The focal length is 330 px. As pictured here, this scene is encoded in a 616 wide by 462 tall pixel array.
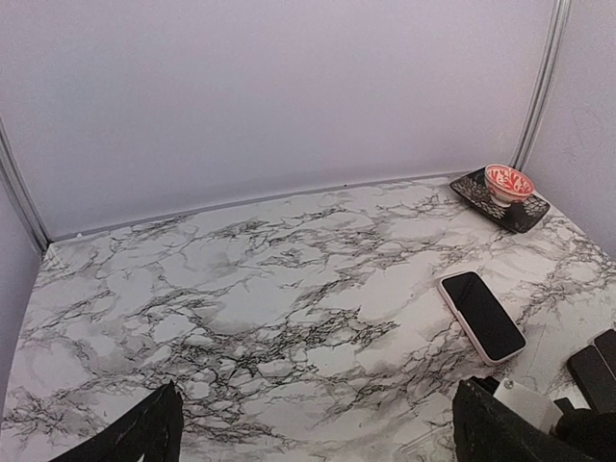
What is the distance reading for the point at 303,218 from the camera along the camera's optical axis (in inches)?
22.14

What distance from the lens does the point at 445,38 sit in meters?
0.527

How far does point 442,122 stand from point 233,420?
67.9 centimetres

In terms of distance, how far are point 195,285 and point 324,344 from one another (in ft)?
0.657

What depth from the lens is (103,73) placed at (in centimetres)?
39.3

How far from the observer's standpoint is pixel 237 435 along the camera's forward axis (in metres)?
0.284

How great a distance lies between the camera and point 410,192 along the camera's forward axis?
0.643m

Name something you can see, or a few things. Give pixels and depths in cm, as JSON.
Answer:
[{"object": "pink case", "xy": [481, 315], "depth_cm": 39.3}]

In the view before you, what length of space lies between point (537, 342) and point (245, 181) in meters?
0.563

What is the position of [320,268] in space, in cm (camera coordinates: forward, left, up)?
(47.3, -1.0, -4.5)

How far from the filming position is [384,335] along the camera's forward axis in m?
0.386

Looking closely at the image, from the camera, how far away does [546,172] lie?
0.726 metres

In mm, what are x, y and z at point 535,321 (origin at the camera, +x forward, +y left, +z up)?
(395, -330, -126)

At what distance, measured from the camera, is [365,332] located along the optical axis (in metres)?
0.390

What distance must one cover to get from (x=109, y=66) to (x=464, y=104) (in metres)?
0.705

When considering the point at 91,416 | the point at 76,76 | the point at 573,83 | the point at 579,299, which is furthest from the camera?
the point at 573,83

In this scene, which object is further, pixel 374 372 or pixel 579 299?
pixel 579 299

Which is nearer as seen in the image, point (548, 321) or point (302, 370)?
point (302, 370)
